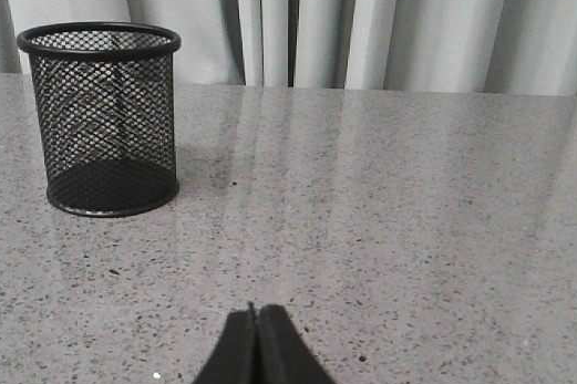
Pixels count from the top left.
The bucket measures 7.4 cm across.
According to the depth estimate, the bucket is 29.1 cm from the camera.
